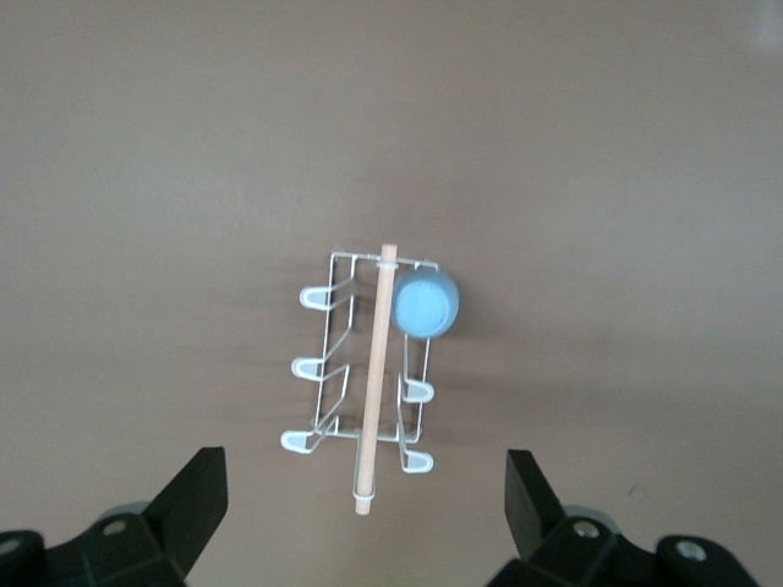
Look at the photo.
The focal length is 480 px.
Tell me the width of the cup in the real world. Answer in a sentence.
A gripper closing on the cup needs an opening of about 2.4 inches.
I want to know how far the cup is from the camera. Answer in a sentence.
The cup is at a depth of 17.2 inches.
